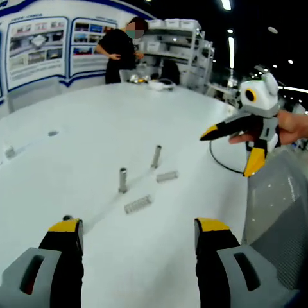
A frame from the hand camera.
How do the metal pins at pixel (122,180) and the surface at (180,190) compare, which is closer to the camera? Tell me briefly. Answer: The metal pins at pixel (122,180).
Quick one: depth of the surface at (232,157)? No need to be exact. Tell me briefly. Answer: It's roughly 433 millimetres from the lens.
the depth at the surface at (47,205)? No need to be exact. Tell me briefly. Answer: That's 183 millimetres.
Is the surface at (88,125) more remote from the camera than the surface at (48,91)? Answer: no
